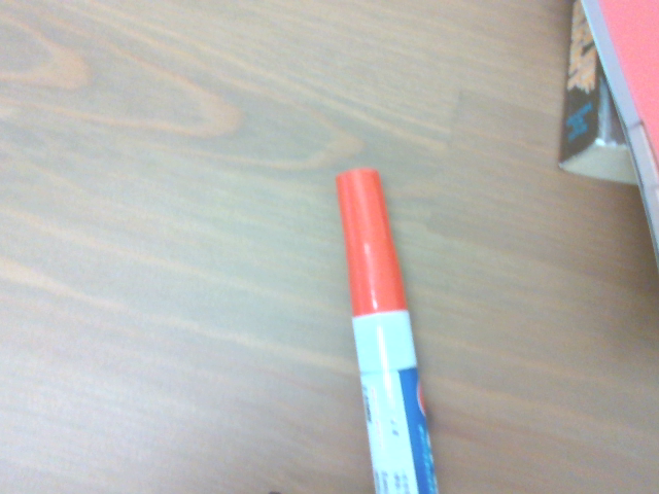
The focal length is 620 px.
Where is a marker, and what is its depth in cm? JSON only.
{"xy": [399, 437], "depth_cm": 16.3}
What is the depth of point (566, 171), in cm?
19.6
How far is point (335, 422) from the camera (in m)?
0.179
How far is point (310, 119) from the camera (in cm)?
19.3
